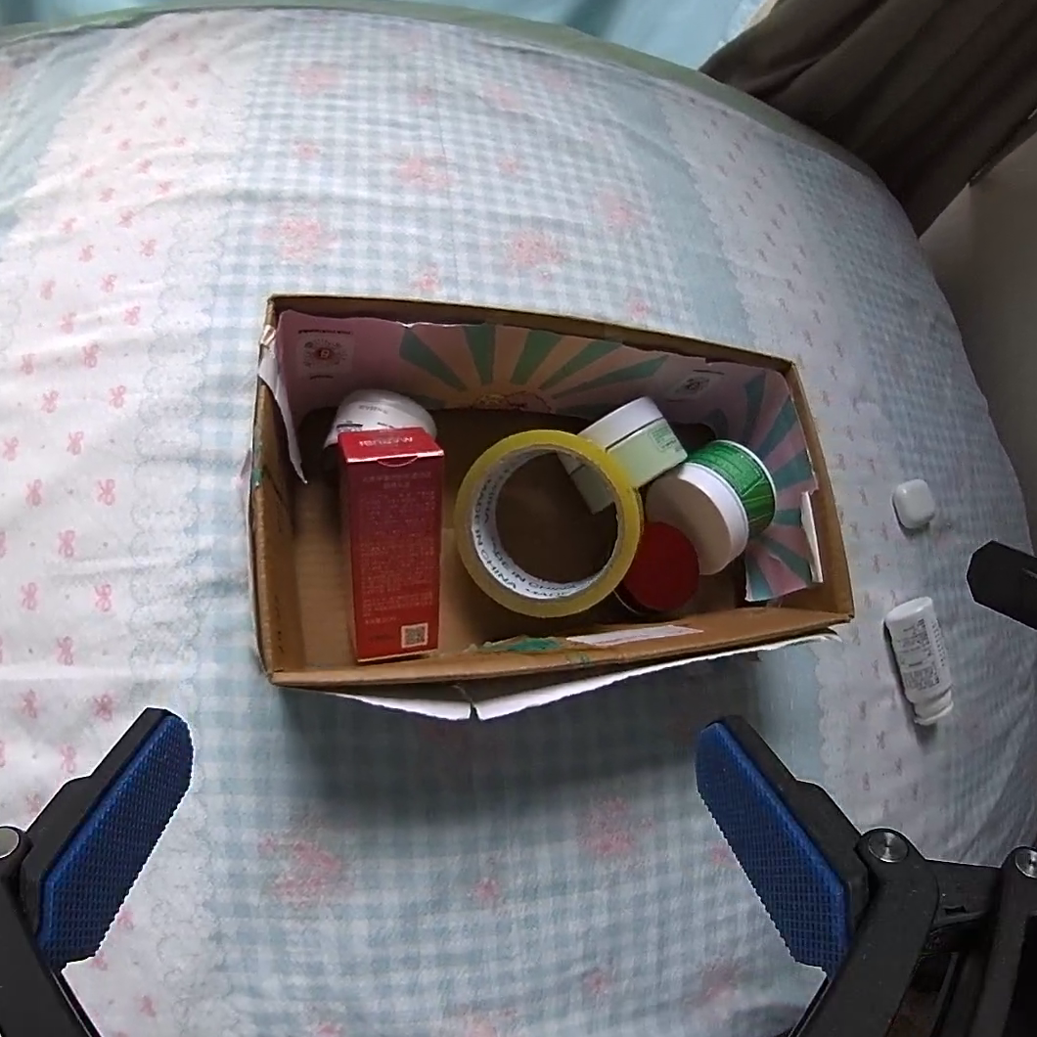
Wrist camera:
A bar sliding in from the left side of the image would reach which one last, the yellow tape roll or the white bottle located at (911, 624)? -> The white bottle
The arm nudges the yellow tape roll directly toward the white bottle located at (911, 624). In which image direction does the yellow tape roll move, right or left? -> Right
